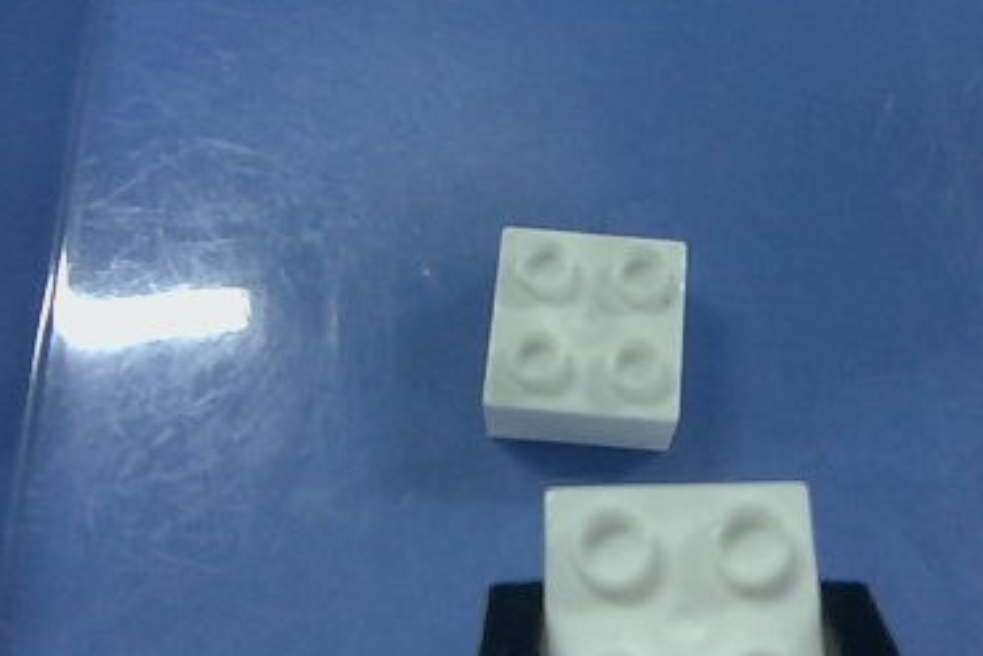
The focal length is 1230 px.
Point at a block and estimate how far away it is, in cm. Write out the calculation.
Position in the image: (684, 641)
Opposite edges: (546, 632), (819, 626)
Apparent span = √((819 - 546)² + (632 - 626)²) = 273 px
Physical span ≈ 3.1 cm
Distance = focal length × physical span / apparent span = 1230 × 3.1 / 273 = 14.0 cm
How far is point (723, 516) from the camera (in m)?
0.14
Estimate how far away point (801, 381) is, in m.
0.22
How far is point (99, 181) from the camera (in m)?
0.23
